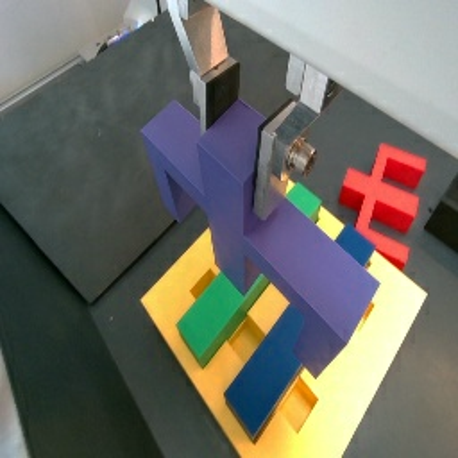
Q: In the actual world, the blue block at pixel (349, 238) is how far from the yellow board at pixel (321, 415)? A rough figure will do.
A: 142 mm.
